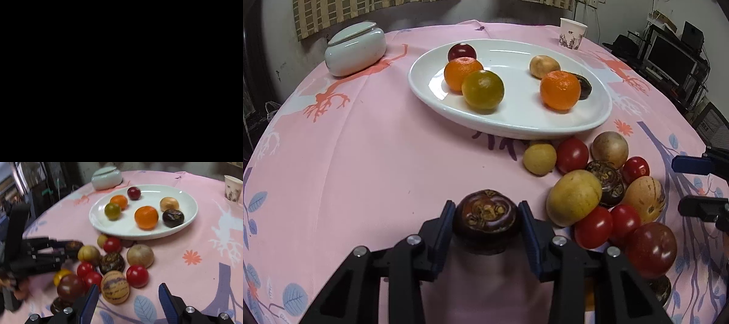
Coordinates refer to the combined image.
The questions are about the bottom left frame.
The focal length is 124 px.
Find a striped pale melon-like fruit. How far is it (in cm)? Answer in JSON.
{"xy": [115, 290], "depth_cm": 13.9}
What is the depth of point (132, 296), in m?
0.164
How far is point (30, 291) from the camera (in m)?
0.191
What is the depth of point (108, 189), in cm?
46.6
